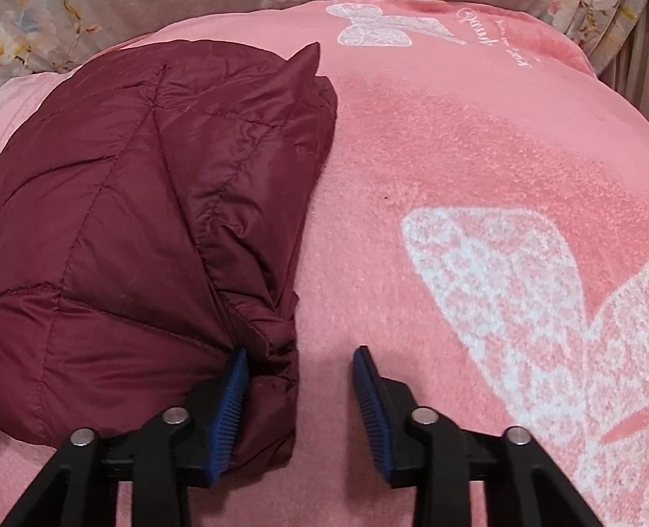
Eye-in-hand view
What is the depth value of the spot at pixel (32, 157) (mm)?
107 mm.
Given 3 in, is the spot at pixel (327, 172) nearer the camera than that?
No.
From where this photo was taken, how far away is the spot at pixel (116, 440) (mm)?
61 mm.
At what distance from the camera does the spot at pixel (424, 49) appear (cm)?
35.0 cm.
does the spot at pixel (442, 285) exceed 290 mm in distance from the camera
No.
